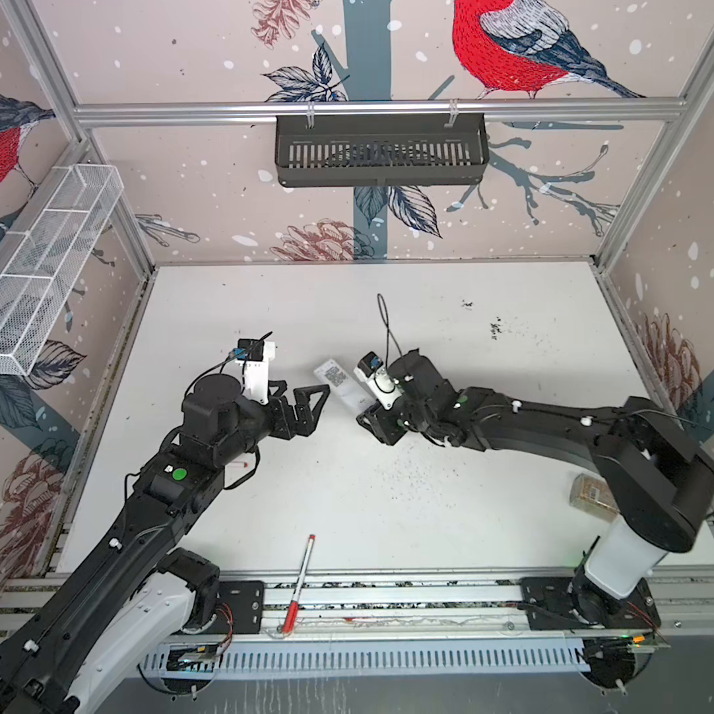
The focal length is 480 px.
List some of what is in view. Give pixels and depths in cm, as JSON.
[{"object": "white wire mesh shelf", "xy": [59, 228], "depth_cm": 88.3}, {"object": "black hanging basket shelf", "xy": [311, 151], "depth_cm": 97.7}]
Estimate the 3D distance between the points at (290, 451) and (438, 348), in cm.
39.2
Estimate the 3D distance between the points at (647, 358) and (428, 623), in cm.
76.0
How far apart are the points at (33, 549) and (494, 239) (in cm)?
118.3
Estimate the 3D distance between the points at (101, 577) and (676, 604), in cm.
83.3
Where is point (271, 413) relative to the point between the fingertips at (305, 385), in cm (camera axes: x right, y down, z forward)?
-4.0, 2.4, -9.1
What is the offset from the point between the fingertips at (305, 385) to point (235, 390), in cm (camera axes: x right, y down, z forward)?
-7.1, -2.4, -17.9
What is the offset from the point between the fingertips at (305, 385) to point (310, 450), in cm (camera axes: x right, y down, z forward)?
-0.6, 15.2, 15.4
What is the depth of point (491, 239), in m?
1.251
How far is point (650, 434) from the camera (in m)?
0.513
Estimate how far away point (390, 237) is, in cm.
124.8
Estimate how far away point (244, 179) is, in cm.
111.7
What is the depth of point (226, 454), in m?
0.618
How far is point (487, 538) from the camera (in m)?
0.819
